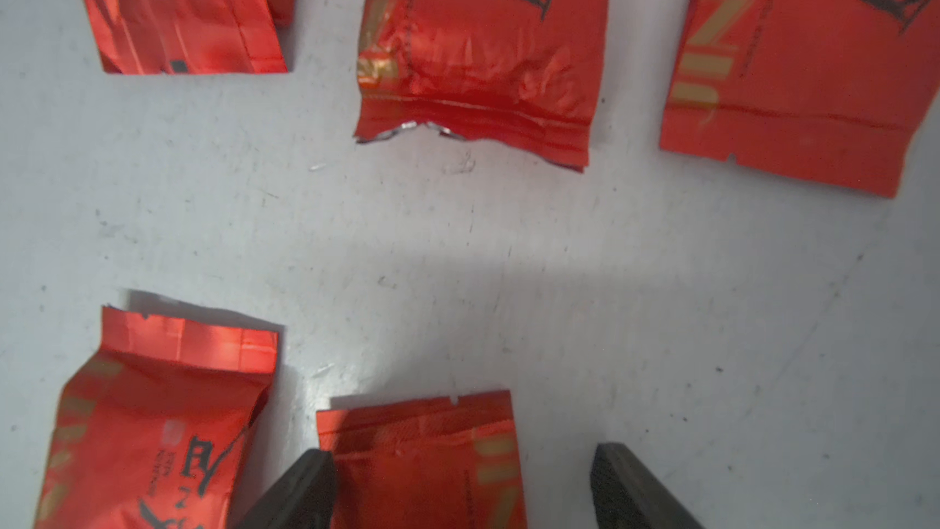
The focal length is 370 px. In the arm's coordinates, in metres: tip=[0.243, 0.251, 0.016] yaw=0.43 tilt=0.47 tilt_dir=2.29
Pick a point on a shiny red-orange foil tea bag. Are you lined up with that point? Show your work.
Shiny red-orange foil tea bag: pixel (421, 488)
Going straight down, the gripper lands at: (431, 455)
Gap right in the image ~ -0.001 m
Gap up in the image ~ -0.004 m
Image right, in the arm's axes = (cos(yaw), sin(yaw)) = (cos(0.43), sin(0.43)) = (0.909, 0.417)
Image up, in the arm's axes = (-sin(yaw), cos(yaw)) = (-0.417, 0.909)
Move = gap right * image right + gap up * image up = -0.001 * (0.909, 0.417) + (-0.004) * (-0.417, 0.909) = (0.001, -0.004) m
Goal = tip + move = (0.243, 0.251) + (0.001, -0.004) = (0.244, 0.247) m
Length of the move = sqrt(0.001**2 + (-0.004)**2) = 0.004 m
Lined up (within 0.02 m)? 0.004 < 0.02, so yes
